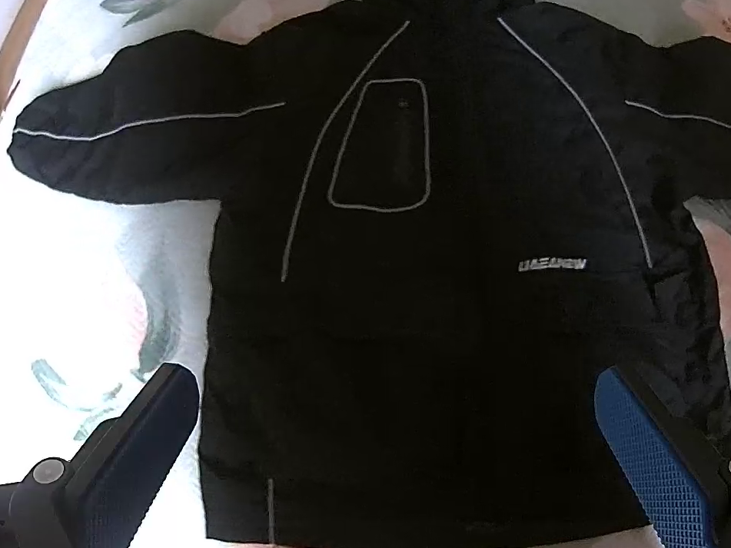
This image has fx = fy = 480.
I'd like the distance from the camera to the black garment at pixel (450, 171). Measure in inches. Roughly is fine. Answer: 20 inches
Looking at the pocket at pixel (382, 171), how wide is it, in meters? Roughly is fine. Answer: 0.10 meters
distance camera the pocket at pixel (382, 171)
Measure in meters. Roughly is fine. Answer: 0.51 meters
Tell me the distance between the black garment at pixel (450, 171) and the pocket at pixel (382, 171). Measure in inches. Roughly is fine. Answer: 3 inches
